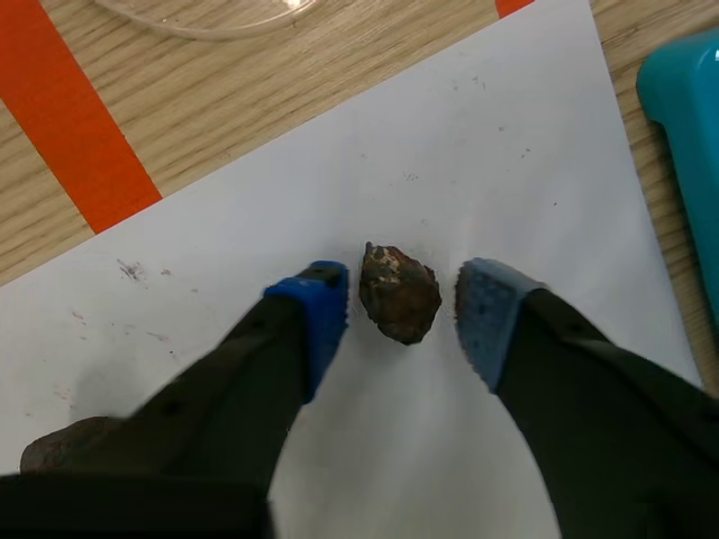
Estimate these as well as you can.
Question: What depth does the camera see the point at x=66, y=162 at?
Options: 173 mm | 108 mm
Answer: 108 mm

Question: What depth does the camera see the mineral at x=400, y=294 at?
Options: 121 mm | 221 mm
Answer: 121 mm

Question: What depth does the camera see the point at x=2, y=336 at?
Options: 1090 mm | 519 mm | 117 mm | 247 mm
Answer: 117 mm

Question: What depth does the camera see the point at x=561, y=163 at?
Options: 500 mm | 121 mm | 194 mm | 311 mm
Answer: 121 mm

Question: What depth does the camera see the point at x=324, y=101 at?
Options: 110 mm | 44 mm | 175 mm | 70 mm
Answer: 110 mm

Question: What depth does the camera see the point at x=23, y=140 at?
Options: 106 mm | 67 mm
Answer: 106 mm

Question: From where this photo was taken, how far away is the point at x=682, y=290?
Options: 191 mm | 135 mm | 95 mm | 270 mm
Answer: 135 mm

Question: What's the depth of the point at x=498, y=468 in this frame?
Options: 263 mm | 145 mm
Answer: 145 mm

